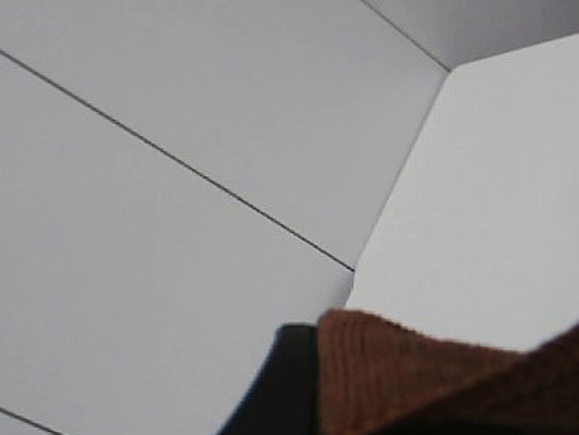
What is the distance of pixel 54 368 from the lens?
40.41 inches

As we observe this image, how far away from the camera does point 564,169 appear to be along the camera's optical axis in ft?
3.021

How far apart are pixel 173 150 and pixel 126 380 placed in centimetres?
33.6

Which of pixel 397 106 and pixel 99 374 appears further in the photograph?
pixel 397 106

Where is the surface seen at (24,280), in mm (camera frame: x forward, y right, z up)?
(1008, -352, -83)

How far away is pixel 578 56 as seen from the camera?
102.0 cm

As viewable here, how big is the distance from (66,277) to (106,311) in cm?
7.5

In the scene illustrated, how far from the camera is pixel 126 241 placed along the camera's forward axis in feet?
3.510

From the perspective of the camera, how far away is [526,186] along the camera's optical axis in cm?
97.2

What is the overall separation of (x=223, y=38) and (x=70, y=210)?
347mm

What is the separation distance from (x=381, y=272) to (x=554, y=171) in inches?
13.33

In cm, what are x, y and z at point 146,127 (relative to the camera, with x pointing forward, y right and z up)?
(108.0, -20.8, 13.1)

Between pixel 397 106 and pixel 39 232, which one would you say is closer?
pixel 39 232

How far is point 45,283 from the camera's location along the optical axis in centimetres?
102.0

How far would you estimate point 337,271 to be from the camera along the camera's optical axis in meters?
1.231

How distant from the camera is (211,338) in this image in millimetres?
1130

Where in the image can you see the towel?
(561, 425)
